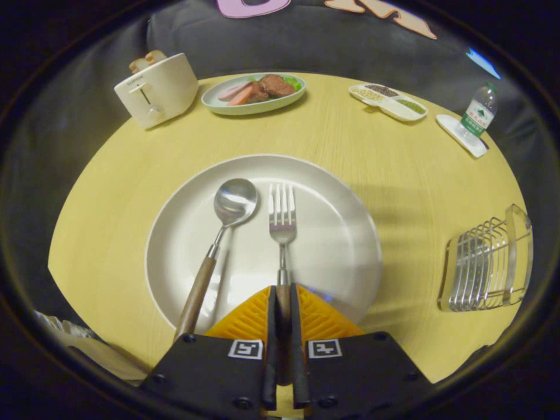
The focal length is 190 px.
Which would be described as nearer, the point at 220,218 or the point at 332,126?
the point at 220,218

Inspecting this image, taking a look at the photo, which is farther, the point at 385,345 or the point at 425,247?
the point at 425,247

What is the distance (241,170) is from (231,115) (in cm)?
17.2

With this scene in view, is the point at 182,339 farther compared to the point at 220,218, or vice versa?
the point at 220,218

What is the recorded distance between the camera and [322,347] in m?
0.058

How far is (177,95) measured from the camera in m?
0.289

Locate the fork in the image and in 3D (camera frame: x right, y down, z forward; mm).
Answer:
(282,224), at (2, 17, 185)

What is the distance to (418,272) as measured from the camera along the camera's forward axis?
161 millimetres

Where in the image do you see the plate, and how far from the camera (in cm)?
[340,233], 18.0 cm

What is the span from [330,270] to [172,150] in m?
0.324

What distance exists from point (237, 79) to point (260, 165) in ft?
1.177

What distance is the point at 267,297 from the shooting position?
0.395 ft

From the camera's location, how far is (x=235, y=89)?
0.329 meters

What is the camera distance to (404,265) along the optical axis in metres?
0.167

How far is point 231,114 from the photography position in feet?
0.961

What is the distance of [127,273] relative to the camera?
18.8cm

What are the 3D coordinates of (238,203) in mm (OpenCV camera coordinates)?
(-43, -8, 197)

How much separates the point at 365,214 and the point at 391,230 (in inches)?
2.20

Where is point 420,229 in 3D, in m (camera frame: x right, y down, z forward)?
(0.168, 0.025, 0.183)
